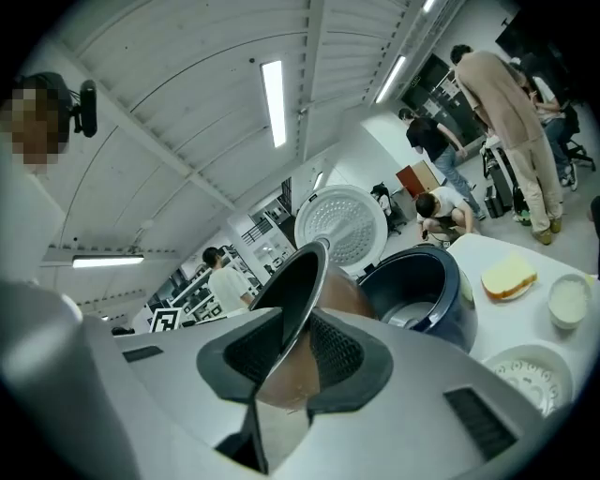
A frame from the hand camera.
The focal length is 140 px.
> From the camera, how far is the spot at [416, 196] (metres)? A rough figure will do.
2.3 m.
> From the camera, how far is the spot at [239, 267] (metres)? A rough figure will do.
2.6 m.
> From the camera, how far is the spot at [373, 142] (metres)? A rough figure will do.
2.5 m.
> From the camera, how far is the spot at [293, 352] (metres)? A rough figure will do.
0.1 m.
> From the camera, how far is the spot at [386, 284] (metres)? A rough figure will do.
0.3 m.
